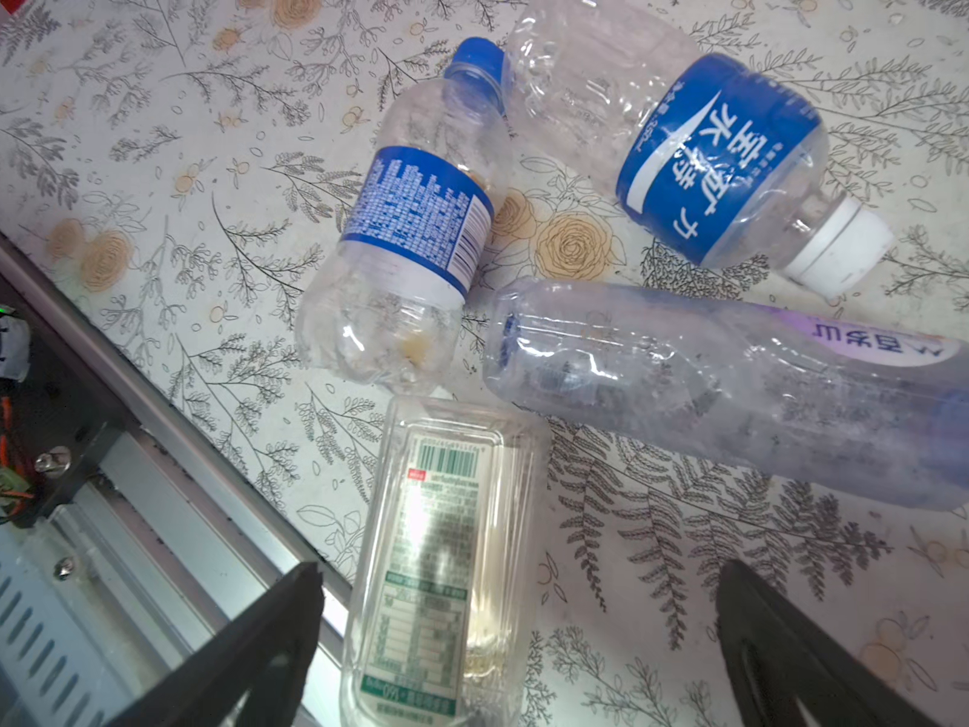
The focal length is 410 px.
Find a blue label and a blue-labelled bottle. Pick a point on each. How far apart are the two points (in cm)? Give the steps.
Blue label: pixel (727, 125), depth ≈ 13.9 cm
Blue-labelled bottle: pixel (682, 132), depth ≈ 14.5 cm
Difference across the image ≈ 1.3 cm
Depth difference = 14.5 - 13.9 = 0.6 cm
Straight-line distance = √(difference across the image² + depth difference²) = √(1.3² + 0.6²) = 1.4 cm
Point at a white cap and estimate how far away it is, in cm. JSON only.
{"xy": [844, 248], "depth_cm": 14.1}
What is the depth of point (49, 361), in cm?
22.3
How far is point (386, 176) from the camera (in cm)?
16.3
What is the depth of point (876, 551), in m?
0.156
